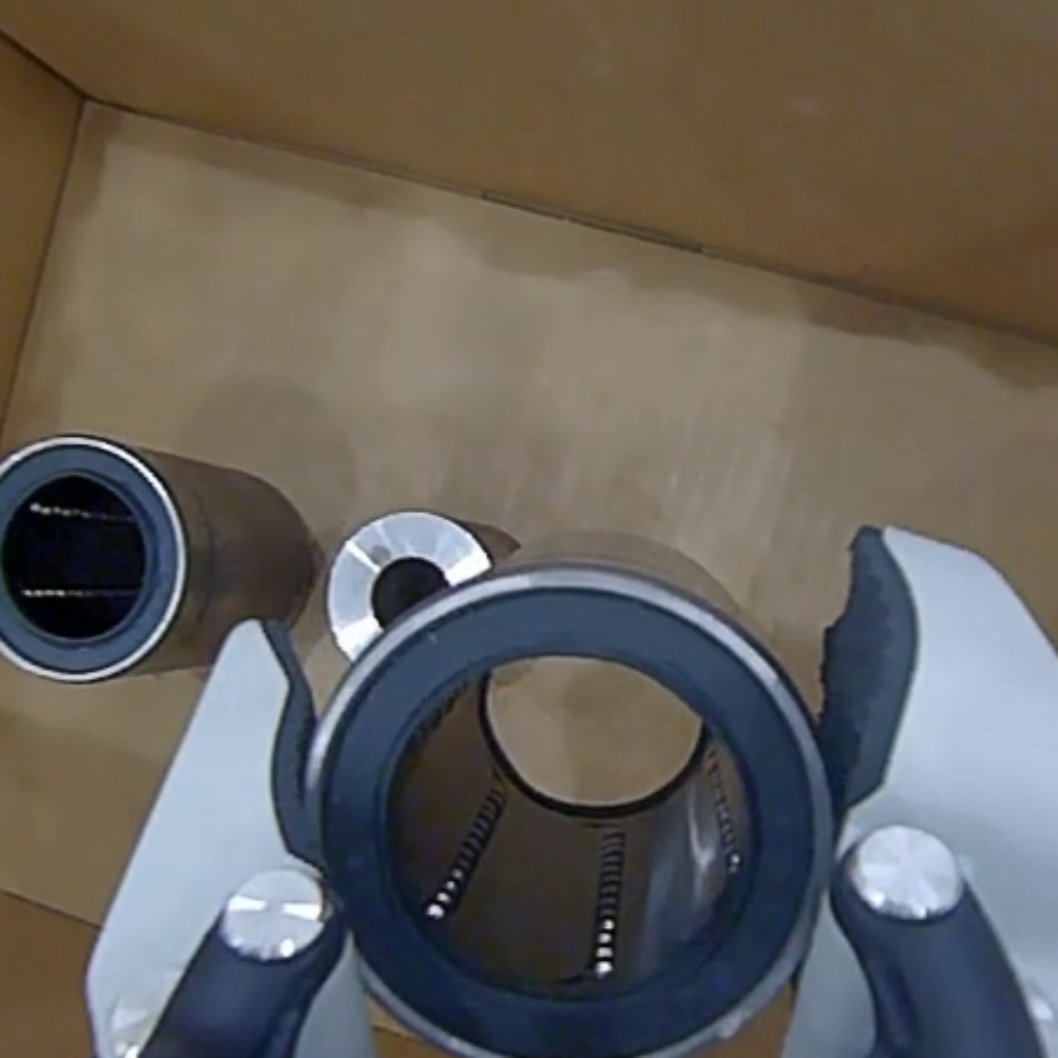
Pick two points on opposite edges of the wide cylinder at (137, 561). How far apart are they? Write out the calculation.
Actual size ≈ 4.5 cm
Endpoints: (137, 450), (137, 671)
Size in pixels = 671 − 450 = 221 px
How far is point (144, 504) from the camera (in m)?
0.226
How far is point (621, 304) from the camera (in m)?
0.280
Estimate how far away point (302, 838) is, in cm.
10.1
